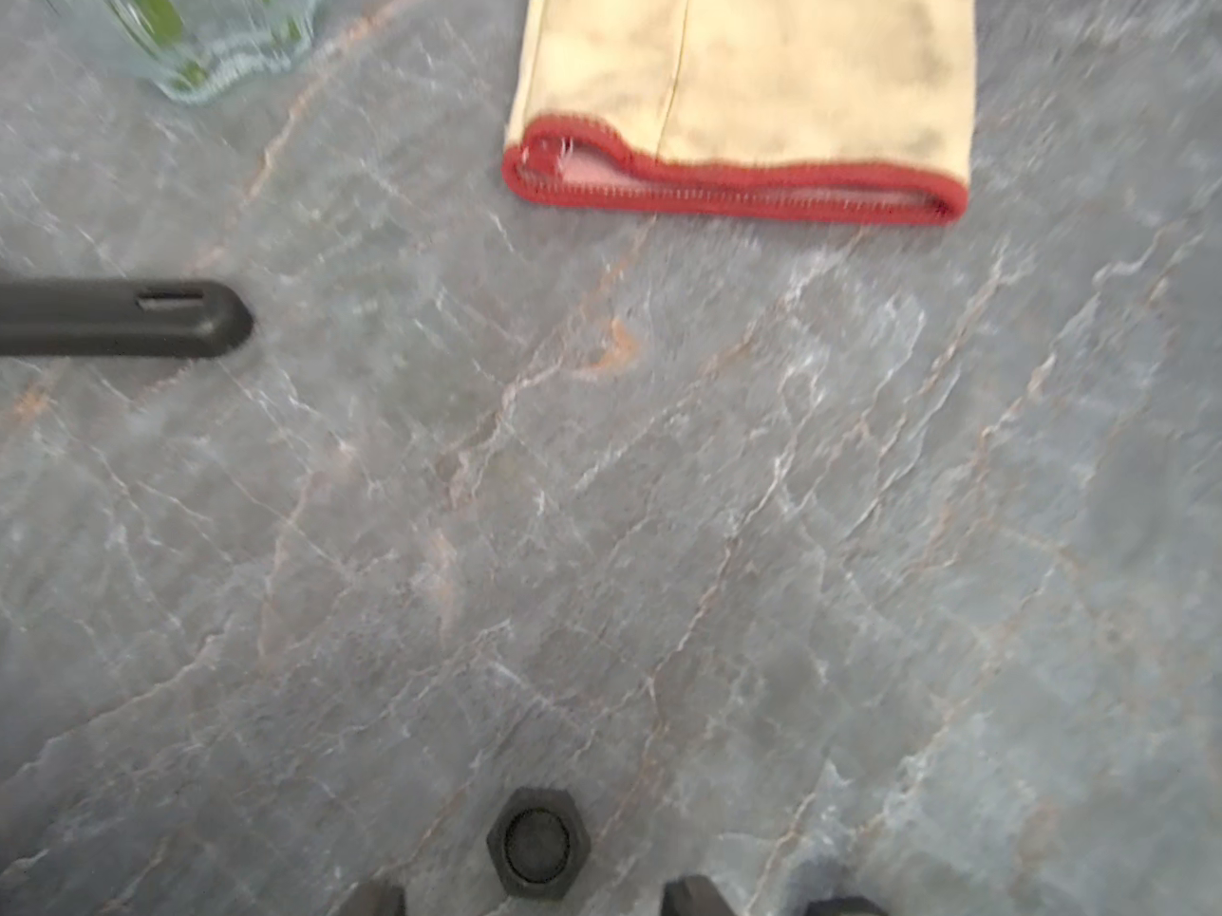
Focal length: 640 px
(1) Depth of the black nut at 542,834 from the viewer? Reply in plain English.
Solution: Depth: 151 mm.
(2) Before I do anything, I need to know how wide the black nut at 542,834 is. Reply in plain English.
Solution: It measures about 23 mm.
